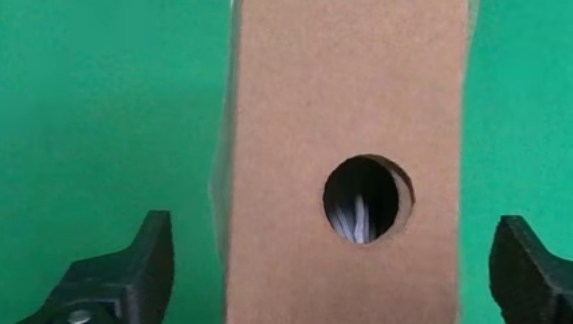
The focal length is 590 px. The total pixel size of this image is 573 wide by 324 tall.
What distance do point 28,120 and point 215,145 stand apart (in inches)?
4.99

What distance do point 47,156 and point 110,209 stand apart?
5.6cm

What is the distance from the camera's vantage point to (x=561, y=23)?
1.298 feet

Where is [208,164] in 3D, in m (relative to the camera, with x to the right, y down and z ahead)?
(-0.051, 0.002, 0.389)

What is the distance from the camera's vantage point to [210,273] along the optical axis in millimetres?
378

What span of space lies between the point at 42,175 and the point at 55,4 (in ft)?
0.383

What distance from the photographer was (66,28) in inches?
16.00

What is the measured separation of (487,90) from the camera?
39.2 centimetres

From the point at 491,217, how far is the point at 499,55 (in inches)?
4.27

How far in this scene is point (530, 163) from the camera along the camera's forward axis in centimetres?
38.3

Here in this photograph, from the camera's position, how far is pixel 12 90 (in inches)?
15.80

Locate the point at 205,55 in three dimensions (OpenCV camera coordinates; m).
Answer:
(-0.054, -0.070, 0.400)

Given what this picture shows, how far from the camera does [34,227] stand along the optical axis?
38.6 cm

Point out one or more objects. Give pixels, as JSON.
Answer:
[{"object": "box", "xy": [338, 53]}]

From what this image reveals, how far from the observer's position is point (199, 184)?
387 mm
